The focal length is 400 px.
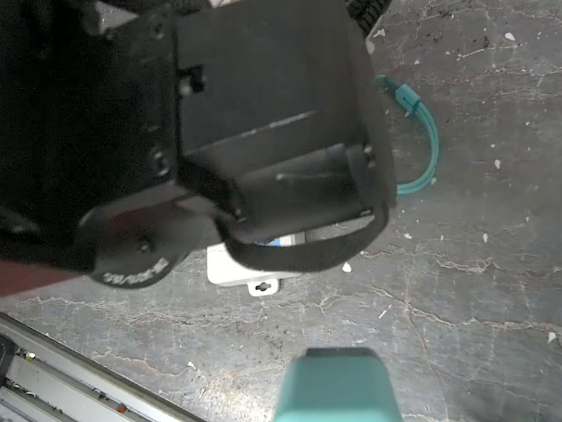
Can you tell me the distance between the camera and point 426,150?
324 millimetres

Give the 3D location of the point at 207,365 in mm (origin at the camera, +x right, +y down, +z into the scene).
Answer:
(-60, 125, 355)

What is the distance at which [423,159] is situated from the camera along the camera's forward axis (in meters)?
0.32

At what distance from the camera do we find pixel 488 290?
0.28 m

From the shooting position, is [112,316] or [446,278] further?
[112,316]

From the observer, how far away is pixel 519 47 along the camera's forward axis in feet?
1.03

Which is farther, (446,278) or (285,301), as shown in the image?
(285,301)

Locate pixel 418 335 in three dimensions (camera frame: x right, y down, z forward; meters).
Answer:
(0.105, 0.090, 0.291)

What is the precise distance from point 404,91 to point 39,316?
0.41 metres

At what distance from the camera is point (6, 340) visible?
444 millimetres

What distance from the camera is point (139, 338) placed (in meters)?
0.39

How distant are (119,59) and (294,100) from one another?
0.05 meters

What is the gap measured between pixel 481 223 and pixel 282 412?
268 mm

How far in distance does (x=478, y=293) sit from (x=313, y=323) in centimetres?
13.1

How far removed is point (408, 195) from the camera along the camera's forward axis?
32.0 centimetres

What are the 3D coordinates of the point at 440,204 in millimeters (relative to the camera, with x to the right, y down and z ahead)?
(128, -4, 308)

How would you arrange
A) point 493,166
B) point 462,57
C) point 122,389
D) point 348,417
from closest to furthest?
point 348,417 → point 493,166 → point 462,57 → point 122,389

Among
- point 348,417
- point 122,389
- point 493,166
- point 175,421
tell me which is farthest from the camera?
point 122,389

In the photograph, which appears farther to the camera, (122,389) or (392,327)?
(122,389)

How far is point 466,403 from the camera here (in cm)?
26.6

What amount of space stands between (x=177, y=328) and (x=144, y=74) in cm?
30.1

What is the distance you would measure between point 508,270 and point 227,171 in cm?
25.4

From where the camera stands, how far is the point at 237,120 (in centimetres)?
9.5
